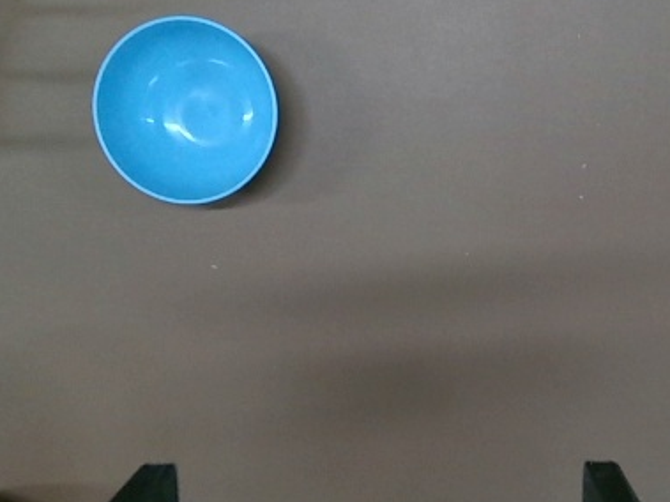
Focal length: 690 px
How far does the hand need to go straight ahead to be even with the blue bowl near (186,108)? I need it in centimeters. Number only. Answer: 38.2
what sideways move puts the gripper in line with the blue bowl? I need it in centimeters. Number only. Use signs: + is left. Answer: 17.8
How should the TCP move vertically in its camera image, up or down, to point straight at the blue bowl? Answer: up
